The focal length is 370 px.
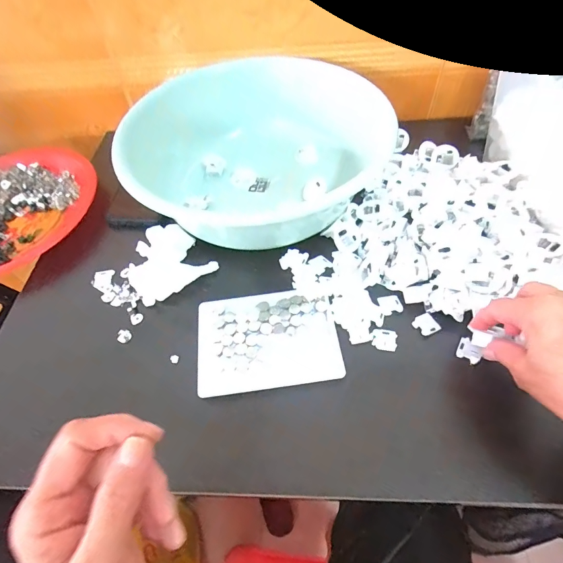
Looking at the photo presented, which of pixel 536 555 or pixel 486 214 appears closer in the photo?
pixel 486 214

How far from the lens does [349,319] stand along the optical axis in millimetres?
364

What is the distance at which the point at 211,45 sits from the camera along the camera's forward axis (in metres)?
0.537

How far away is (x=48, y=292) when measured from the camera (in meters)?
0.416

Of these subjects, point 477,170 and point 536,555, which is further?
point 536,555

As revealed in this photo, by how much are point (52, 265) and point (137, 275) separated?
0.379 feet

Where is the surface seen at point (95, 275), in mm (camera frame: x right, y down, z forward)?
(-206, -7, 415)

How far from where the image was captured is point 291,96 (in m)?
0.473

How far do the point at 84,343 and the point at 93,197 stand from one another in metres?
0.198

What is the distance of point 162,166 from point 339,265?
23.7 centimetres

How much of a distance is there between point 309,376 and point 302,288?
9.5 centimetres

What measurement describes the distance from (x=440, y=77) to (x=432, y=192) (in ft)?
0.728

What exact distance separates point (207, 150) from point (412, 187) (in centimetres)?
26.0

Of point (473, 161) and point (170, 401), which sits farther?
point (473, 161)

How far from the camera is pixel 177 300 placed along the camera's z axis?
1.280ft

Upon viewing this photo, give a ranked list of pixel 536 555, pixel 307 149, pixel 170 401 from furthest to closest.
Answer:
pixel 536 555 > pixel 307 149 > pixel 170 401

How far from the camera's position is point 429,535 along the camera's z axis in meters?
0.394

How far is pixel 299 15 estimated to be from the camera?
18.08 inches

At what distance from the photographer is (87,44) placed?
68.3cm

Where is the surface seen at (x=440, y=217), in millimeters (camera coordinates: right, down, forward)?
(174, -70, 409)

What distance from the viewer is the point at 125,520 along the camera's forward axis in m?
0.176

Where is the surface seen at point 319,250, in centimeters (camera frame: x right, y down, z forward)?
(4.2, -3.5, 41.8)

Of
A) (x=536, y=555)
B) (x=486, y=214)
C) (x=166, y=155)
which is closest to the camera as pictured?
(x=486, y=214)
